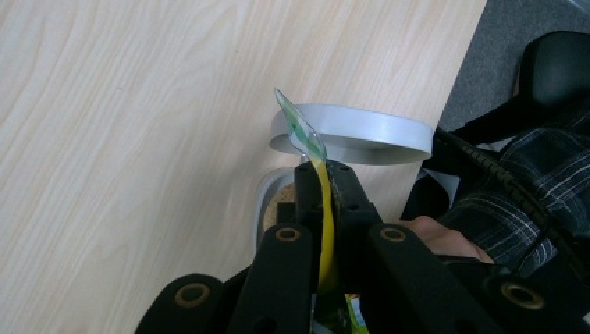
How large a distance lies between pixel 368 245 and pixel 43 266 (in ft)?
1.01

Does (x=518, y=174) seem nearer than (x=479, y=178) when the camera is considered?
Yes

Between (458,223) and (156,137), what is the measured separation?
29.6 cm

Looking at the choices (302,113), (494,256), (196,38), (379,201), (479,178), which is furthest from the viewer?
(479,178)

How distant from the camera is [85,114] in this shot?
0.26 metres

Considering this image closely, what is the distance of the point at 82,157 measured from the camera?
0.26 metres

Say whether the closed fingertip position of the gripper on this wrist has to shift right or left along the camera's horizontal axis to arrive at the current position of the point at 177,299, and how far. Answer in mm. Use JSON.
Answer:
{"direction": "left", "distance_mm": 32}

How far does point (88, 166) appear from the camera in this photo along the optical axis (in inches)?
10.42

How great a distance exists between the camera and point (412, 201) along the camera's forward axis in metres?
0.36

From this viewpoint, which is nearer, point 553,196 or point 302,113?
point 302,113

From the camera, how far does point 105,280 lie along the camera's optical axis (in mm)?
266

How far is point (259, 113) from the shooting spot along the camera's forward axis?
0.29 metres

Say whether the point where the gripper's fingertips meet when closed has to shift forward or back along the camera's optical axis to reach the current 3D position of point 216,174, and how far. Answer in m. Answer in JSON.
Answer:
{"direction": "forward", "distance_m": 0.170}

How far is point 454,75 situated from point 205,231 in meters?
0.30

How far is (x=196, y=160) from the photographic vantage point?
27.9cm

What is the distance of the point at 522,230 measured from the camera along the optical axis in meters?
0.26

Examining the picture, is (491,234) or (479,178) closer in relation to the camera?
(491,234)

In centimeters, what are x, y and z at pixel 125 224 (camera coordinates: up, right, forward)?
(-5.3, -15.1, 26.9)

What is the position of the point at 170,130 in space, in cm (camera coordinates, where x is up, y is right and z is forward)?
(3.3, -11.3, 27.6)

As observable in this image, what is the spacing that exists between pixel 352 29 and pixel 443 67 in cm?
10.7

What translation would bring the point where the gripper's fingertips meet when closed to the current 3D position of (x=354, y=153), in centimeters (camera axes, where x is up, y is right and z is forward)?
(1.4, 2.7, 7.5)

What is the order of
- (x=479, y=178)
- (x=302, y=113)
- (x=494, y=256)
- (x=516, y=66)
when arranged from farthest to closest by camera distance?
(x=516, y=66), (x=479, y=178), (x=494, y=256), (x=302, y=113)

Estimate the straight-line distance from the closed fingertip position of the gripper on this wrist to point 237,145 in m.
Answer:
0.19

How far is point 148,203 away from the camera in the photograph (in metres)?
0.27

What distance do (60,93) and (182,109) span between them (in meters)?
0.10

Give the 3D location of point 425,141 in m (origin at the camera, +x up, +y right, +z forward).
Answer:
(0.010, 0.054, 0.124)

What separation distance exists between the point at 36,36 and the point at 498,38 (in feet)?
4.15
